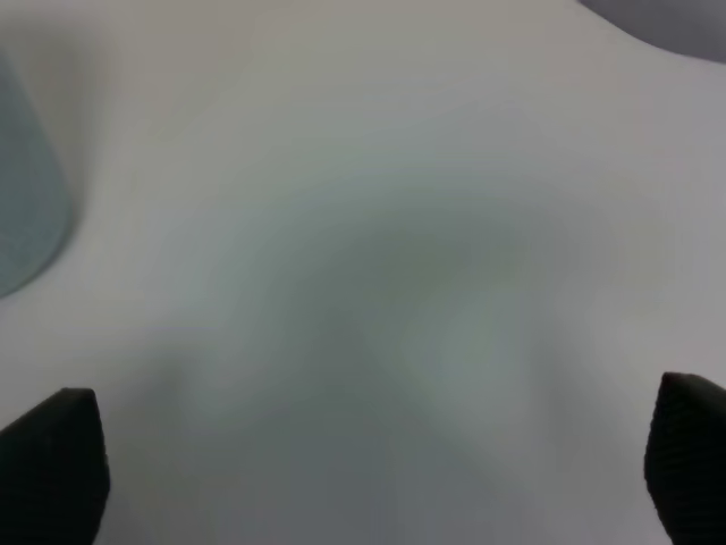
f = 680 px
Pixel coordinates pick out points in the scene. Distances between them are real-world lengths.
The direct distance between the spot at <415, 493> and the spot at <58, 268> works out to 0.122 m.
Measured from the camera, the spot at <58, 268> is 0.204 m away.
The distance between the lens and the spot at <177, 450> is 0.177 m.
The spot at <100, 292> and the spot at <177, 450> are 0.055 m apart.
